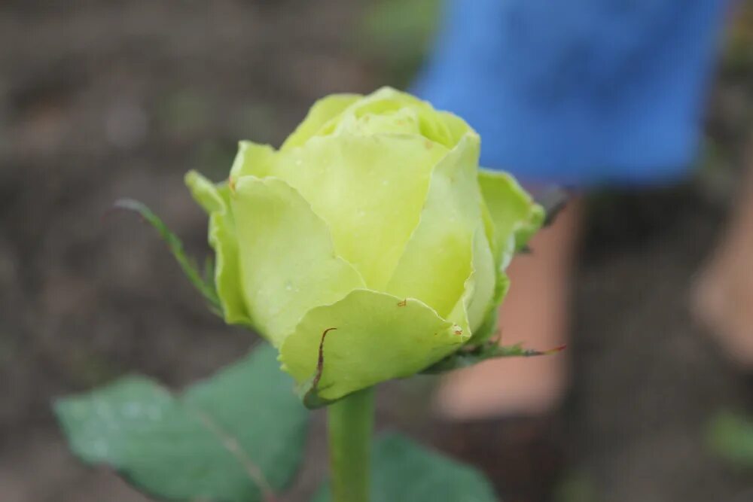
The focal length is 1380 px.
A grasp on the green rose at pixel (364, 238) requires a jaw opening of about 6cm.
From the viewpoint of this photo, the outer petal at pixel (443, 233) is 25cm away.
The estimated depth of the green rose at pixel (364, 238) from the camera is 25cm.
